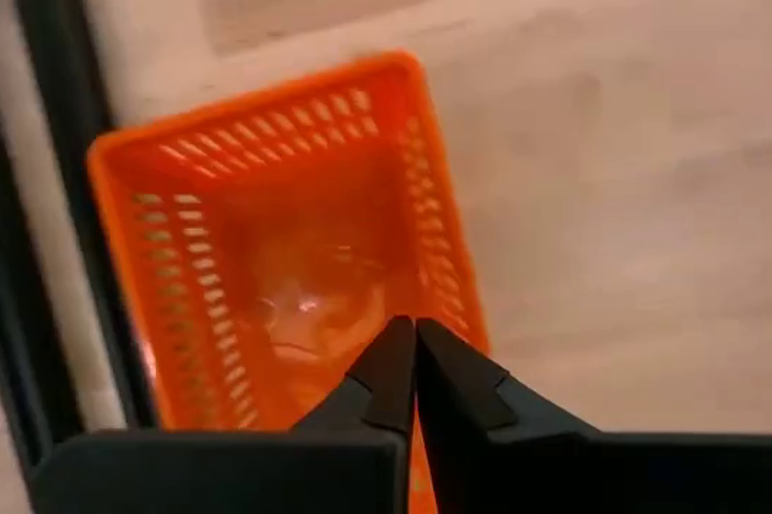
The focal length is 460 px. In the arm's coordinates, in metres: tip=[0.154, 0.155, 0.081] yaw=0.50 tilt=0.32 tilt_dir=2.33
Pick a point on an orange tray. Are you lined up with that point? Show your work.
Orange tray: pixel (279, 214)
Going straight down, the gripper lands at: (418, 296)
Offset right in the image ~ -0.061 m
Offset up in the image ~ 0.036 m
Image right, in the arm's axes = (cos(yaw), sin(yaw)) = (cos(0.50), sin(0.50)) = (0.878, 0.479)
Image up, in the arm's axes = (-sin(yaw), cos(yaw)) = (-0.479, 0.878)
Move = offset right * image right + offset up * image up = -0.061 * (0.878, 0.479) + 0.036 * (-0.479, 0.878) = (-0.071, 0.002) m
Goal = tip + move = (0.154, 0.155) + (-0.071, 0.002) = (0.083, 0.157) m
Length of the move = sqrt((-0.071)**2 + 0.002**2) = 0.071 m
Lined up (within 0.02 m)? 0.071 >= 0.02, so no
